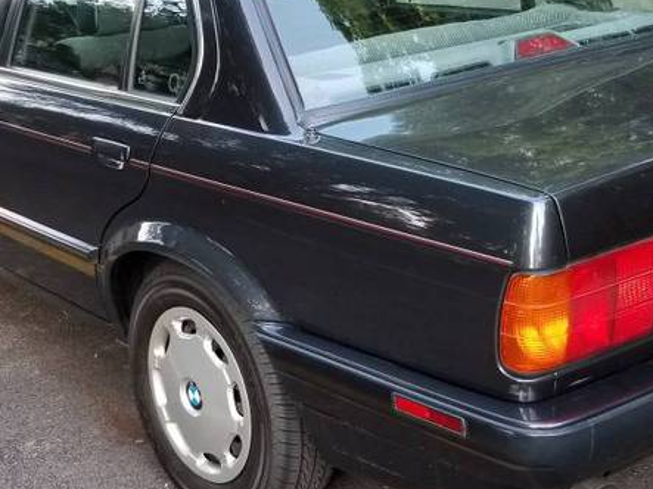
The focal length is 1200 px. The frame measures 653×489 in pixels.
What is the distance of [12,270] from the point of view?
12.5 ft

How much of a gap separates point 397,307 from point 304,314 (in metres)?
0.27

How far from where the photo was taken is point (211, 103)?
9.48 feet

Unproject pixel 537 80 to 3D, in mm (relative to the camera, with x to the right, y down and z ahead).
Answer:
(535, -418, 3047)

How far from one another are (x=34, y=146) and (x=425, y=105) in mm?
1232

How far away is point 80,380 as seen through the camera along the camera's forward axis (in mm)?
3953

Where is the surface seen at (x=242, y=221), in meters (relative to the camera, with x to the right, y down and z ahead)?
(-0.19, -0.05, 2.77)

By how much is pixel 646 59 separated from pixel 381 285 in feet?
3.94

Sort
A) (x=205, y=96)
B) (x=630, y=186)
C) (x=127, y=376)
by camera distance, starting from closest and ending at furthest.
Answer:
(x=630, y=186), (x=205, y=96), (x=127, y=376)

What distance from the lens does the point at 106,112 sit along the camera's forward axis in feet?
10.5

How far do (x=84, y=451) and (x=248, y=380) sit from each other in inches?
35.5

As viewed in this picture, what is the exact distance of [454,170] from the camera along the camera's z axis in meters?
2.42

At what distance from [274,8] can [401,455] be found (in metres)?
1.12

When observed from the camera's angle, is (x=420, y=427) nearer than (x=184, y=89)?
Yes

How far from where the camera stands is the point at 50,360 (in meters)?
4.10

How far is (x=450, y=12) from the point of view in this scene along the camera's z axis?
3.23 metres

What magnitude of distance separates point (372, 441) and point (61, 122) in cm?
134

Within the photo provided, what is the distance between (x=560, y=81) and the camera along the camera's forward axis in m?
3.03

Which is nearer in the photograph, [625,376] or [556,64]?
[625,376]

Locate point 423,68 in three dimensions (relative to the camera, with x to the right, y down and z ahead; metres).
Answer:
(0.25, -0.45, 3.02)

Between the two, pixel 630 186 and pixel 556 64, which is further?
pixel 556 64

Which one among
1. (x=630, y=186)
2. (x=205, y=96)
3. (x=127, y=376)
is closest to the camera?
(x=630, y=186)

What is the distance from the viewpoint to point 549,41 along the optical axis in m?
3.28
